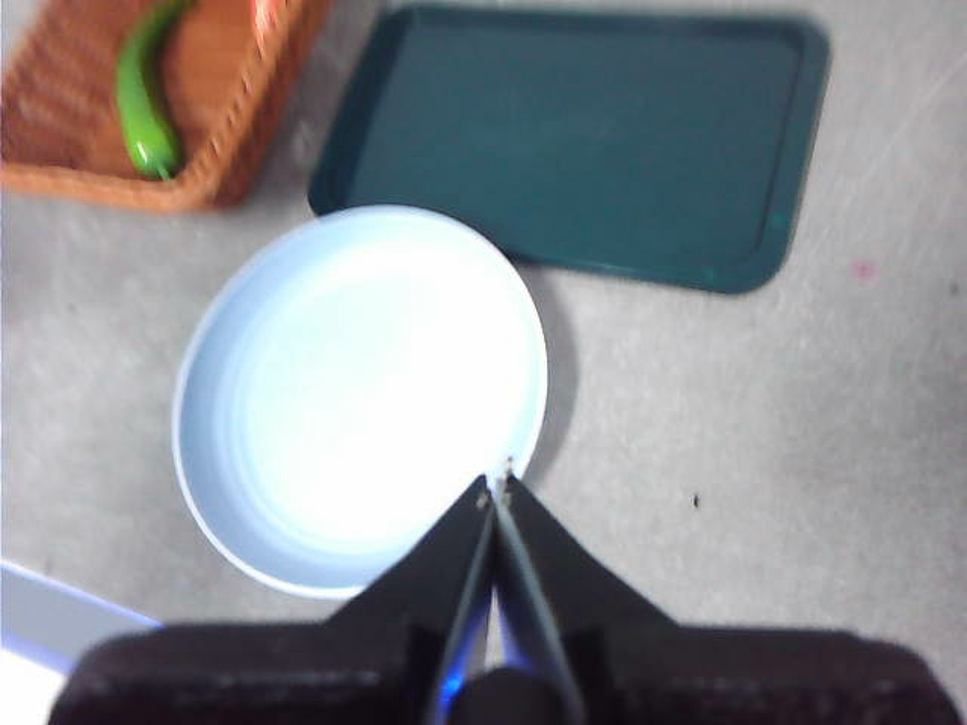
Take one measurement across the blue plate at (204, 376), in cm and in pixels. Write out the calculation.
True size ~ 19.9 cm
Opposite edges: (189, 508), (517, 273)
Apparent size = sqrt((517 - 189)**2 + (508 - 273)**2) = 403 px
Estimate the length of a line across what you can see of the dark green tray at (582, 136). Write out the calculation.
True size ~ 26.9 cm
Opposite edges: (348, 88), (808, 163)
Apparent size = sqrt((808 - 348)**2 + (163 - 88)**2) = 466 px
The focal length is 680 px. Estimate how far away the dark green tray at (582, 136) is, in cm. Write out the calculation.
Depth = focal length * true size / apparent size = 680 * 26.9 / 466 = 39.3 cm
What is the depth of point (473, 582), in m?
0.094
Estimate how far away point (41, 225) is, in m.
0.464
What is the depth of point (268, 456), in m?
0.367
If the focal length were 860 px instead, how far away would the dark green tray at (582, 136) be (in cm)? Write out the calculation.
Depth = focal length * true size / apparent size = 860 * 26.9 / 466 = 49.6 cm
